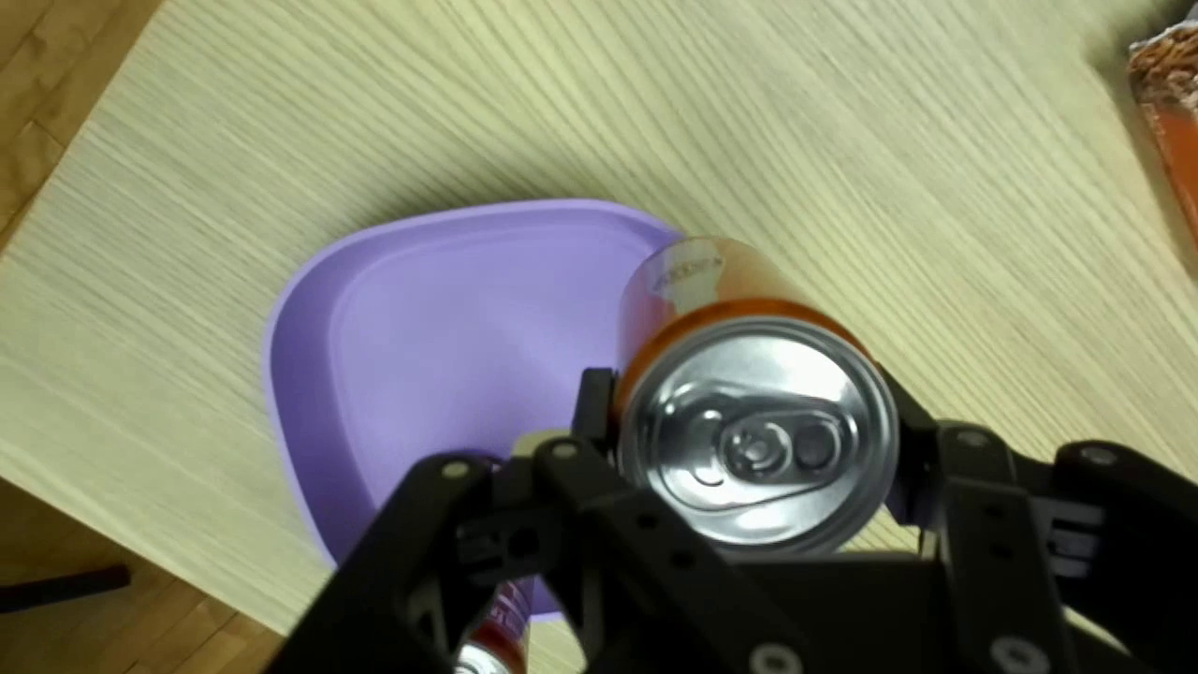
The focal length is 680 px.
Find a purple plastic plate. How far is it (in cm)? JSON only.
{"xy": [443, 324], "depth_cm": 28.3}
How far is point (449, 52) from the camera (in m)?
0.250
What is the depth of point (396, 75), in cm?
25.2
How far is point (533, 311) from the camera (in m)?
0.283
